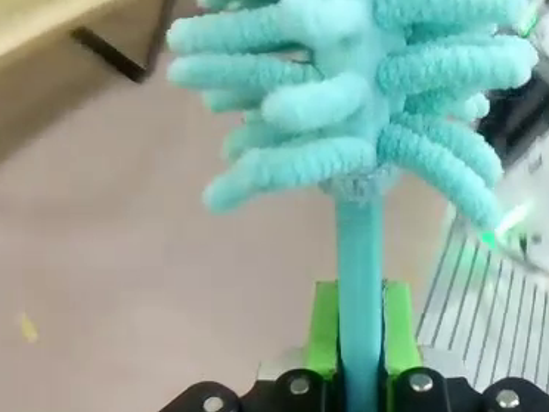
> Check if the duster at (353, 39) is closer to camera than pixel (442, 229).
Yes
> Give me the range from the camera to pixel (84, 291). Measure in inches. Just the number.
18.2
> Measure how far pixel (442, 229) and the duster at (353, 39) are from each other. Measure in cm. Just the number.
65.0
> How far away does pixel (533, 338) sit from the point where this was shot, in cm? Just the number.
85.0
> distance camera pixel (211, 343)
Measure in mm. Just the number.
485
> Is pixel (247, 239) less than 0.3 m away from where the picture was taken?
No
